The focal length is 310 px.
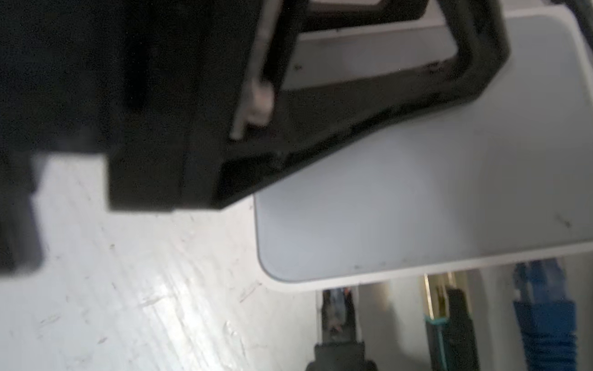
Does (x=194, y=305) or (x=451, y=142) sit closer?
(x=451, y=142)

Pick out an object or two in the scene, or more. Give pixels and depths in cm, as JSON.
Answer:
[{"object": "teal plug", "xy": [454, 347], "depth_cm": 7.3}, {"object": "switch", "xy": [449, 169], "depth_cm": 7.7}]

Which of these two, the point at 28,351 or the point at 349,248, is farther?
the point at 28,351

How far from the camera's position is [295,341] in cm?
9.3

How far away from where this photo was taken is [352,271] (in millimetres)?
74

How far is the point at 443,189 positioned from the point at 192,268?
0.261 ft

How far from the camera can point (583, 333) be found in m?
0.080

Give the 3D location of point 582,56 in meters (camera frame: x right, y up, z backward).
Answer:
(0.081, 0.034, -0.078)

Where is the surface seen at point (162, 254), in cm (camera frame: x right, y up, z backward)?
(-4.2, -2.1, -10.5)

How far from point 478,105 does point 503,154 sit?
1.5 cm

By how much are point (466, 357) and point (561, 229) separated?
0.040 metres

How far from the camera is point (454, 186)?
7.6 centimetres

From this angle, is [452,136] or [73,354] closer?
[452,136]

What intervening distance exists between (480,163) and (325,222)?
0.044m

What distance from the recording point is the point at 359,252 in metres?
0.075

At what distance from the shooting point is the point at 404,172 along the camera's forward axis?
7.8 cm

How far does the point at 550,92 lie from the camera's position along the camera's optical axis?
7.7 centimetres

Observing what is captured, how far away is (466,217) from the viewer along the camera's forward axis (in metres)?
0.073
